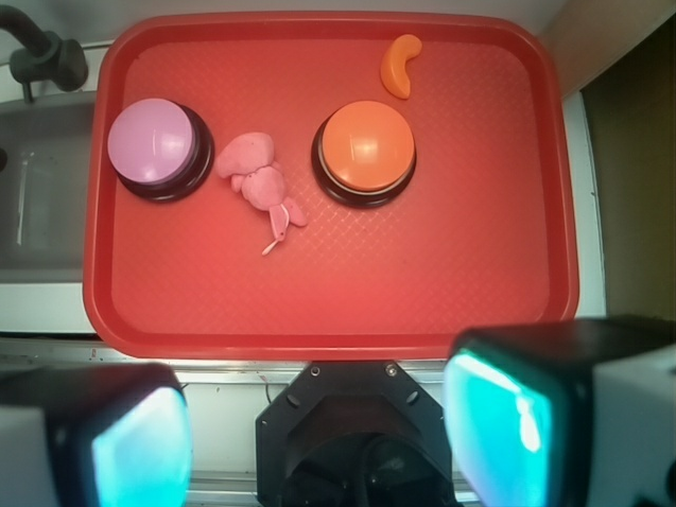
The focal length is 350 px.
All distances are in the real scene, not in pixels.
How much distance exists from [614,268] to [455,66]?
228 mm

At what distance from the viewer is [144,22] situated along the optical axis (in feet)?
0.946

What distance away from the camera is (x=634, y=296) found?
28.3cm

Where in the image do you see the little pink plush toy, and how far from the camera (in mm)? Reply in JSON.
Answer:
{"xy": [259, 188], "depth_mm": 262}

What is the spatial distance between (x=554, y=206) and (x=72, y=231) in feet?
1.379

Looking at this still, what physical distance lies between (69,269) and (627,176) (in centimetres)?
48.4

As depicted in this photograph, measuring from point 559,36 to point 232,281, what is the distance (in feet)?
1.177

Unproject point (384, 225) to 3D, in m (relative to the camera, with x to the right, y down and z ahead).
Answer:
(0.039, -0.023, 0.295)

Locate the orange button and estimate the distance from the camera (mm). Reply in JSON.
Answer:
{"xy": [366, 150], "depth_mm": 269}

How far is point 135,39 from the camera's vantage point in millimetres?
288

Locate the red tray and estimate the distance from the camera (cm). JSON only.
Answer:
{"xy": [339, 307], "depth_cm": 28.5}

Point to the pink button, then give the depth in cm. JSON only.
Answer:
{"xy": [154, 142], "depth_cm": 26.0}

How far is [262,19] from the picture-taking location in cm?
29.5

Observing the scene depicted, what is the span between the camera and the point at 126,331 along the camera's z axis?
26.9cm

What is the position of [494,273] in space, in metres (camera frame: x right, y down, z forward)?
(0.130, 0.016, 0.295)

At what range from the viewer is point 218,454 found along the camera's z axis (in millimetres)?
274

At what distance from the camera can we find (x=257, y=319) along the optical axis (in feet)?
0.921

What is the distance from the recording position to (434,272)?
0.293 metres
